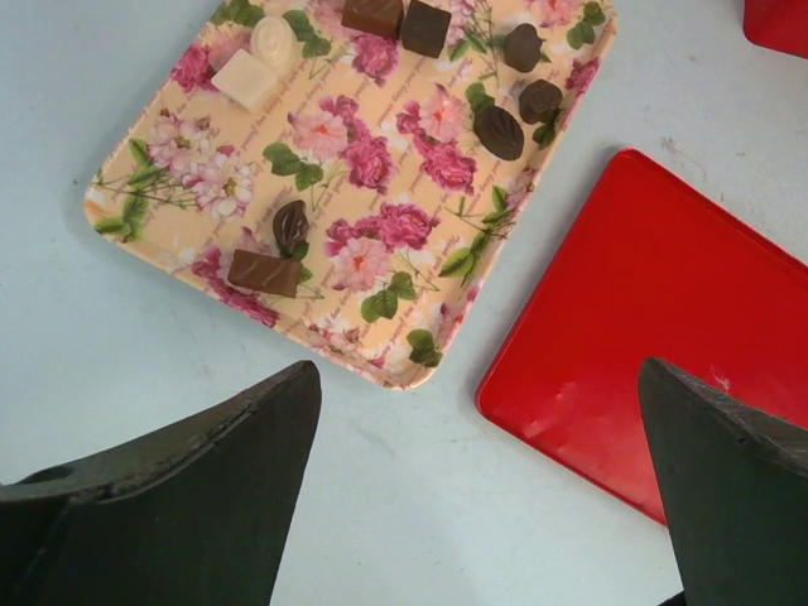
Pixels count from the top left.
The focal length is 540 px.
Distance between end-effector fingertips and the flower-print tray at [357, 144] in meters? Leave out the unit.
0.228
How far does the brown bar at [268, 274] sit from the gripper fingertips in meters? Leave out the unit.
0.198
